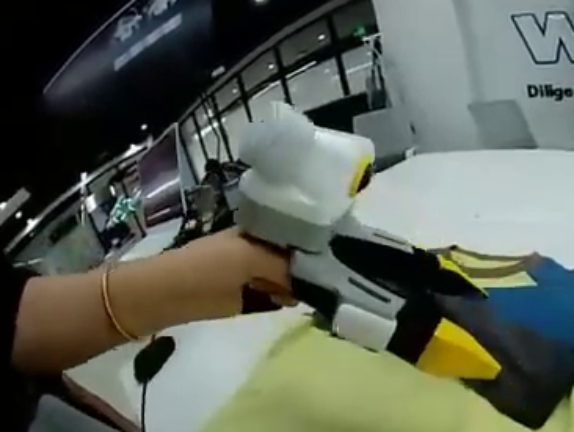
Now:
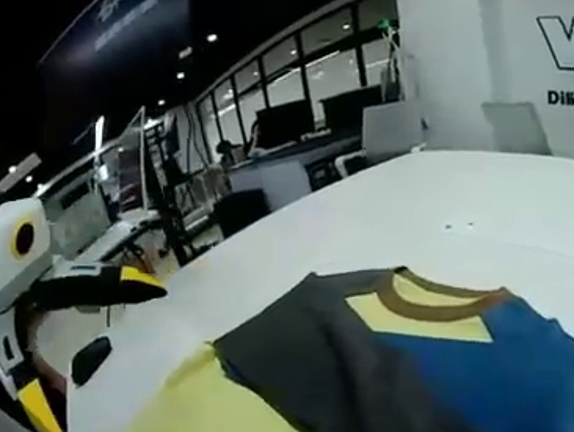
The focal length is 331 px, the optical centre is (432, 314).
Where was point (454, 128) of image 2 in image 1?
[440, 130]
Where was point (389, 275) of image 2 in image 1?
[447, 252]
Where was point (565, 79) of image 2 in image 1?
[542, 73]
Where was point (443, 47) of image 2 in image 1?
[423, 52]
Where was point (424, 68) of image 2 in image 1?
[406, 73]
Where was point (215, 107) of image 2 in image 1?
[198, 127]
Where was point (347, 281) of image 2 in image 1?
hidden
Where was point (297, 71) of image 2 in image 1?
[277, 84]
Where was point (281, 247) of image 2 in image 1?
hidden
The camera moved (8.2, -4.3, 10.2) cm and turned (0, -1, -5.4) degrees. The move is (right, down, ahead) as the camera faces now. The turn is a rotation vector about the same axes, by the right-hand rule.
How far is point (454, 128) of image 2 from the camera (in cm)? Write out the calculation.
Same point in image 1: (440, 130)
Lens distortion: too large to triangulate
Depth by eye ~ 221.2 cm
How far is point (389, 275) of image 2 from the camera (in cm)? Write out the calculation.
Same point in image 1: (447, 252)
Lens distortion: small
Corrected for the turn = (447, 252) rotated by (0, 1, 5.4) degrees = (459, 254)
Shift in x = 459 - 389 = 70 px
Pixels from centre = 459 - 432 = 27 px
Depth = (focal length * move right - pixels from centre * move ahead) / shift = (331 * 8.2 - 27 * 10.2) / 70 = (2714.2 - 275.4) / 70 = 2438.8 / 70 = 34.8 cm
